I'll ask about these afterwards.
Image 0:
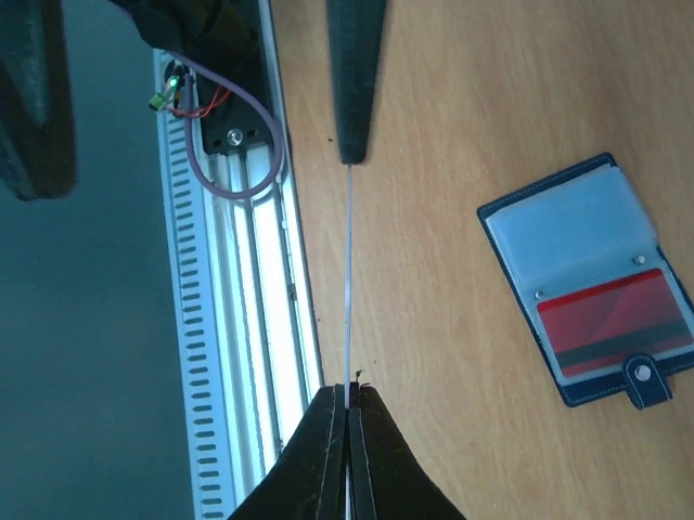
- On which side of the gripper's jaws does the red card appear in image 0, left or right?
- right
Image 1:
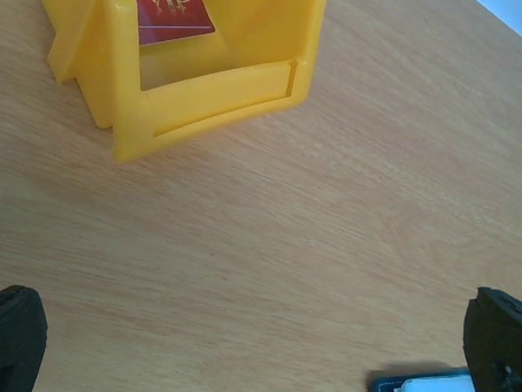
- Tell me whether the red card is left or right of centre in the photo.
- left
